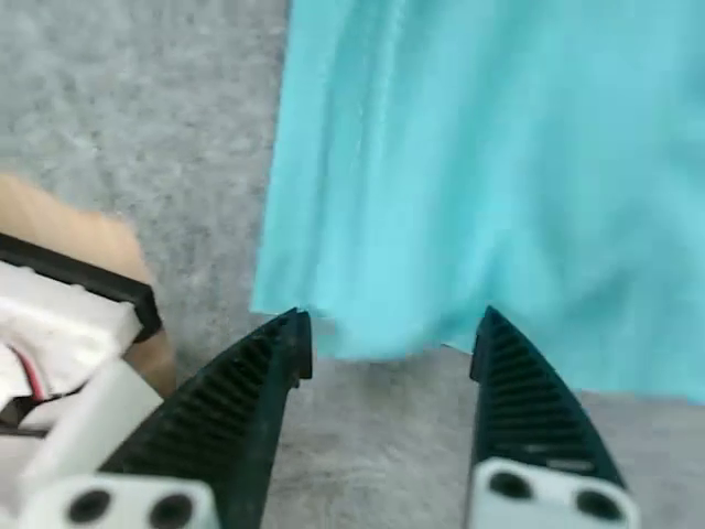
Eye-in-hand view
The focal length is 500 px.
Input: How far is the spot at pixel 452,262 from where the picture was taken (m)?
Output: 0.132
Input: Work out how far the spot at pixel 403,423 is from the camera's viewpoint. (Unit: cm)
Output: 16.4
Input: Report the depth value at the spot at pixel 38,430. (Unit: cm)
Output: 13.9
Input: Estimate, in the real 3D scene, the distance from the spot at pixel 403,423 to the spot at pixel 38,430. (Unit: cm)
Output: 10.7
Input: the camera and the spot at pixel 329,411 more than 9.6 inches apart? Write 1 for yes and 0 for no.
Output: 0
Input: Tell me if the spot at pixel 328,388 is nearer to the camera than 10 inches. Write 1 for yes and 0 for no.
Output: 1
